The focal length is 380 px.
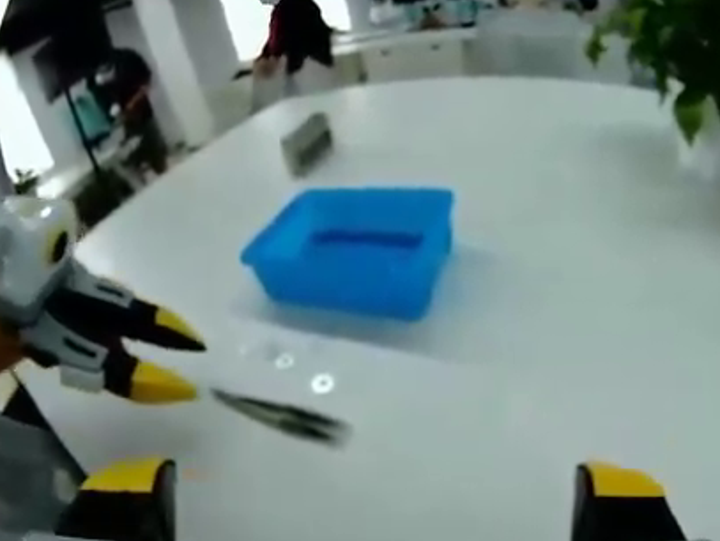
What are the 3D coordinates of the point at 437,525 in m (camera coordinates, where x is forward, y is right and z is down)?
(0.167, 0.042, 0.139)

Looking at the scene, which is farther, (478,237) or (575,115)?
(575,115)

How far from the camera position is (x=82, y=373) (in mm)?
191

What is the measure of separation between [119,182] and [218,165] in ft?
5.658

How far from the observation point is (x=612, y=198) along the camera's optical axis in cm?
35.9

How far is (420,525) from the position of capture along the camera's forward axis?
170 mm

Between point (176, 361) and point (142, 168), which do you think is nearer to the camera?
point (176, 361)

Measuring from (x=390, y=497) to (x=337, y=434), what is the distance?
0.058 m

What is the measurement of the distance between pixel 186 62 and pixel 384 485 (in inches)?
167.74

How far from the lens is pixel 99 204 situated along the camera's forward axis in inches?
84.31

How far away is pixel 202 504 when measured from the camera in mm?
201

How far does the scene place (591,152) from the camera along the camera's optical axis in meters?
0.454

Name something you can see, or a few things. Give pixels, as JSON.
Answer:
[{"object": "person", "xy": [298, 29]}]

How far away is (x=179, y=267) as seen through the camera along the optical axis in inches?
17.84

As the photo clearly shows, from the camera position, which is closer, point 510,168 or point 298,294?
point 298,294

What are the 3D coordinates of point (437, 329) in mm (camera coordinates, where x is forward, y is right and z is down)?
(280, 59, 45)

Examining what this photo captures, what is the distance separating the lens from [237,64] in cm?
373.5

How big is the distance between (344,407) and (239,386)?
91 mm
